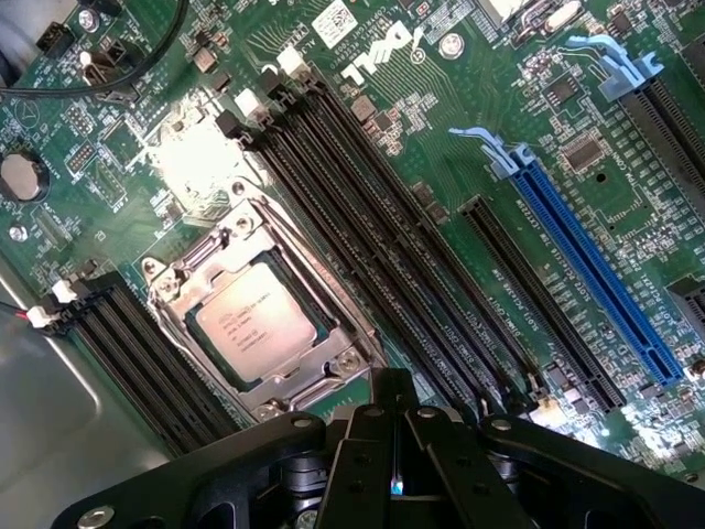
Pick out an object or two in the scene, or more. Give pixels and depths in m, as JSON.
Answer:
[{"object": "cpu", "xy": [259, 324], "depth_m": 0.176}]

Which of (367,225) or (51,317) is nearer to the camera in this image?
(367,225)

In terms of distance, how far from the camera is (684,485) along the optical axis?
80 mm

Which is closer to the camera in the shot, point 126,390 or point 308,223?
point 308,223

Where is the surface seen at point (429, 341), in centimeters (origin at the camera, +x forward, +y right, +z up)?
(16.7, 3.0, -2.7)

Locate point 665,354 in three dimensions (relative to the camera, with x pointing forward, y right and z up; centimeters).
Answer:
(14.3, 10.5, -2.8)

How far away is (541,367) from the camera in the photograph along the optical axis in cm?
16.3

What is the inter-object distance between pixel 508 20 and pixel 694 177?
0.249 feet

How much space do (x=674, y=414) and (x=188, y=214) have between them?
20.2 centimetres

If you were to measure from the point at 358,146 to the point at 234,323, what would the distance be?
87 millimetres

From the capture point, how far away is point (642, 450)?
0.532 ft

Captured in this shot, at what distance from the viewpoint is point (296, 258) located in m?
0.17

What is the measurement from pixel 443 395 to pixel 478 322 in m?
0.03

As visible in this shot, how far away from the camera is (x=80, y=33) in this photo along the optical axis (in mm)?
172

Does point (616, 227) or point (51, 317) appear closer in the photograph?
point (616, 227)

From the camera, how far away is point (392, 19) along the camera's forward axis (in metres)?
0.15

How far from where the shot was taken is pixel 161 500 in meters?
0.08

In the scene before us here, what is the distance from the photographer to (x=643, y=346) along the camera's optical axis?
0.14 meters
